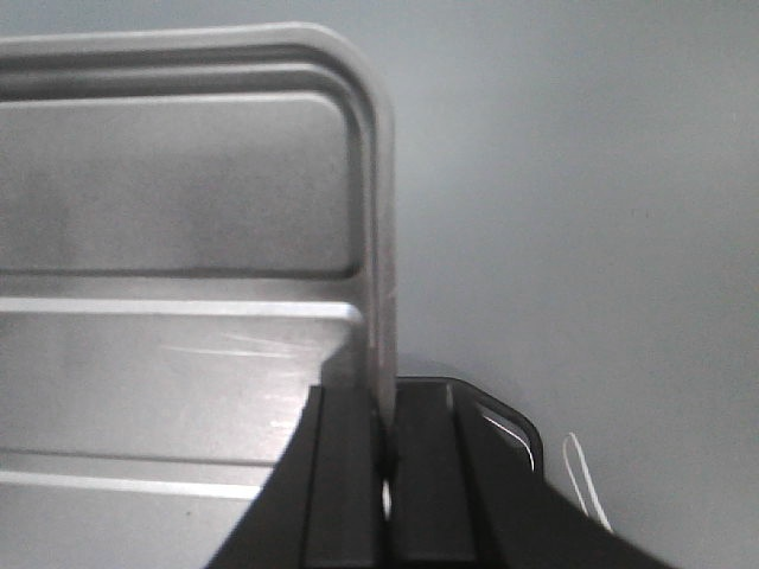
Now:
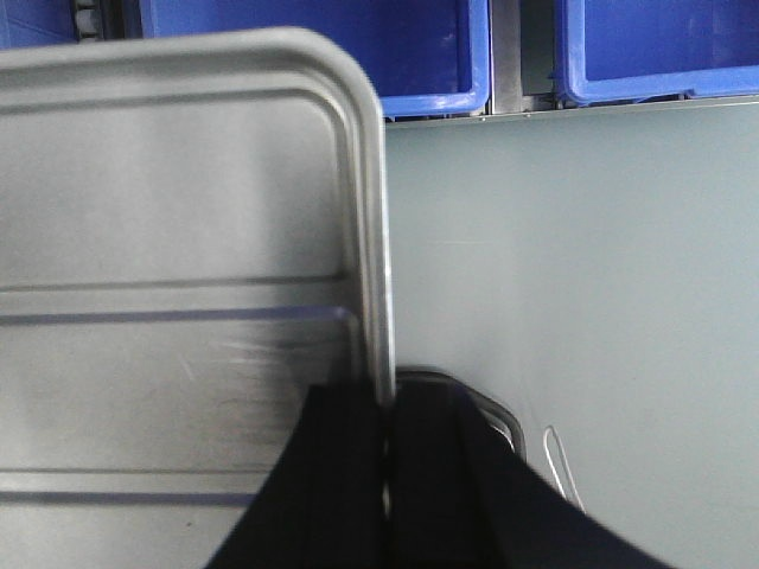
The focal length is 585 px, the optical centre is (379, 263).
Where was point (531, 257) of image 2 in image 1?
[551, 259]
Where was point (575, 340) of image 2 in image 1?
[595, 344]
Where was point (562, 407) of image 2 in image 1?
[582, 411]
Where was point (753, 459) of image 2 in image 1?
out of view
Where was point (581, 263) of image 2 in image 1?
[602, 266]
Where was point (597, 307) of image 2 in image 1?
[617, 310]
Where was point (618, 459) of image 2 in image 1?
[638, 466]
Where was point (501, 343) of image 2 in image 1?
[519, 345]
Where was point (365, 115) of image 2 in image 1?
moved
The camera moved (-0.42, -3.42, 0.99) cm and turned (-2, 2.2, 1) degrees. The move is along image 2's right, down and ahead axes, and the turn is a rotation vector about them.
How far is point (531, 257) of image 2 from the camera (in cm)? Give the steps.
In image 1: (551, 259)
Lens distortion: small
Corrected for the turn = (551, 259) rotated by (2, -2.2, -1) degrees = (527, 236)
Shift in y = 236 - 257 = -21 px
Pixels from centre = 236 - 263 = -27 px
Depth = (focal length * move down - pixels from centre * move ahead) / shift = (585 * (-3.42) - (-27) * 0.99) / (-21) = (-2000.7 - (-26.73)) / (-21) = -1973.97 / (-21) = 94.0 cm
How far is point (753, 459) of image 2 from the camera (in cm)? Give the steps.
In image 1: out of view, so can't triangulate
Estimated depth: about 93.2 cm
